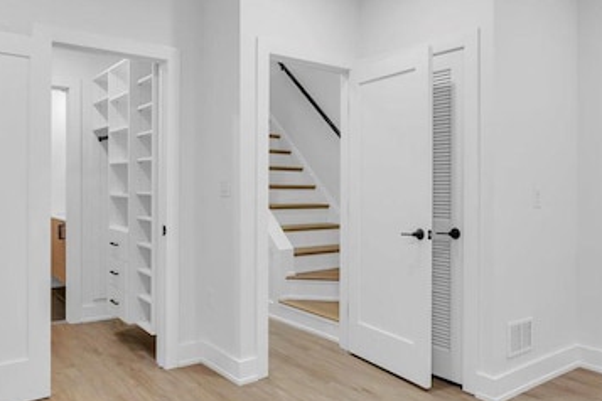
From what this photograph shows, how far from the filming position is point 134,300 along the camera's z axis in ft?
13.1

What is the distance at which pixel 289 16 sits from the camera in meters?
3.46

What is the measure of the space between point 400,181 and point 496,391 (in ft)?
4.31

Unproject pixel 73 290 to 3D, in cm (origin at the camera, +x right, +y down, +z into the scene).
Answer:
(-194, 77, 446)

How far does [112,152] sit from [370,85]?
7.41ft

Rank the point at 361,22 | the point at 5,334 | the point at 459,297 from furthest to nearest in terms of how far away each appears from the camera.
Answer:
the point at 361,22 → the point at 459,297 → the point at 5,334

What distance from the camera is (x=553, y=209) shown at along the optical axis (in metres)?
3.50

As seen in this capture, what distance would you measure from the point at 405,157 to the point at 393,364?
4.29 ft

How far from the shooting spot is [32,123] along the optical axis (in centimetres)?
281

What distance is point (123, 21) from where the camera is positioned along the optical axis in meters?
3.24

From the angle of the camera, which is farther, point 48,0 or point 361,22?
point 361,22

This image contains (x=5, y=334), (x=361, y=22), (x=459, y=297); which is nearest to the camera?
(x=5, y=334)

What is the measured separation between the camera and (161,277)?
11.4 feet

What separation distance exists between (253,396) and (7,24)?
248cm

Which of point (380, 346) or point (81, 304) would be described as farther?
point (81, 304)

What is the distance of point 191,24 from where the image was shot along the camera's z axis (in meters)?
3.53

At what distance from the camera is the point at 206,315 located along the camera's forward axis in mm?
3531

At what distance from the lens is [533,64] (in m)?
3.31

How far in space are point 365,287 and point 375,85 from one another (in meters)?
1.37

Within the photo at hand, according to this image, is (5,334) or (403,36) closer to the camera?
(5,334)

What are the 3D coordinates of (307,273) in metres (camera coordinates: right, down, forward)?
(0.05, 0.66, 4.86)

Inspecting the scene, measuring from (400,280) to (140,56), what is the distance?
2.16m

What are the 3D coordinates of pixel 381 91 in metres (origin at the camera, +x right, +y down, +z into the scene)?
(0.52, -0.71, 3.50)
